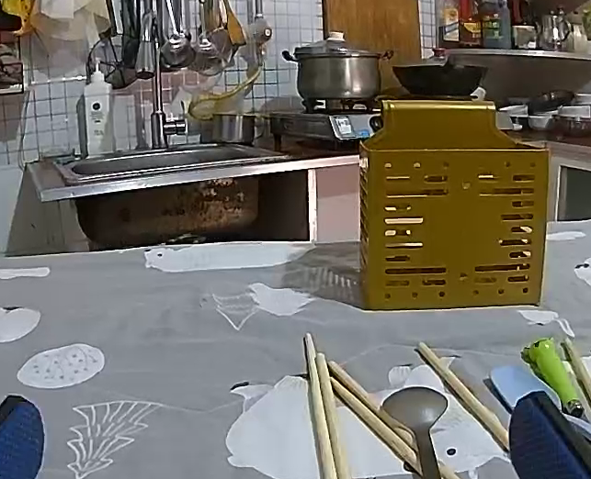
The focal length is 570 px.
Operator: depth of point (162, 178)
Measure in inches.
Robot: Roughly 44.8 in from the viewpoint.
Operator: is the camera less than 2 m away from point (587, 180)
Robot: Yep
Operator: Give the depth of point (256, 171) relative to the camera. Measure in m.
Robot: I'd estimate 1.237 m.
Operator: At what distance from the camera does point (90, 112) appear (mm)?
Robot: Depth: 1521 mm.
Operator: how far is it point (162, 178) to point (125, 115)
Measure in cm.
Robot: About 58.9 cm, straight-line.
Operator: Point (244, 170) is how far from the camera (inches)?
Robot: 48.3 in, roughly.
